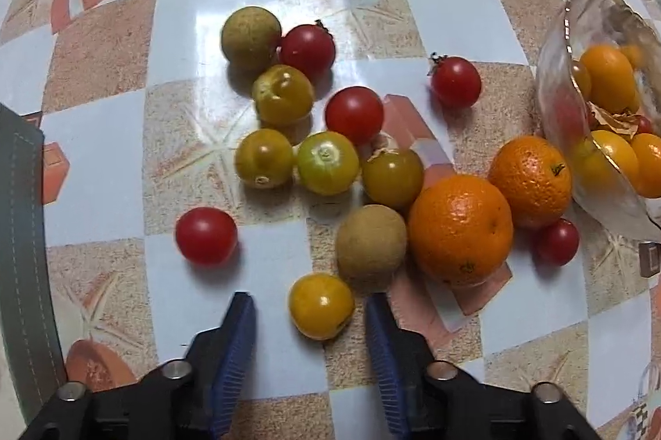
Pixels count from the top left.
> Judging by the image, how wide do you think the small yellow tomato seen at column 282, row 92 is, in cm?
It measures about 2.2 cm.
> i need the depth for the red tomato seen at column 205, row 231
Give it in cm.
The camera is 11.6 cm from the red tomato seen at column 205, row 231.
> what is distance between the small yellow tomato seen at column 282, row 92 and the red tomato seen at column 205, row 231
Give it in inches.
roughly 2.2 in
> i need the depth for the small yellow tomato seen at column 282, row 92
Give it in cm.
The camera is 12.5 cm from the small yellow tomato seen at column 282, row 92.
